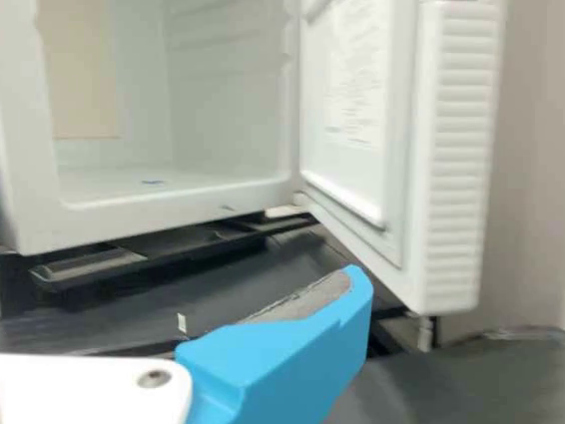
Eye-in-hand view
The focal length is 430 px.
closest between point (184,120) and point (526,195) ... Point (526,195)
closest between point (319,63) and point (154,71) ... Point (319,63)
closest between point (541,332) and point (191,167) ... Point (541,332)
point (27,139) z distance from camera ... 340 millimetres
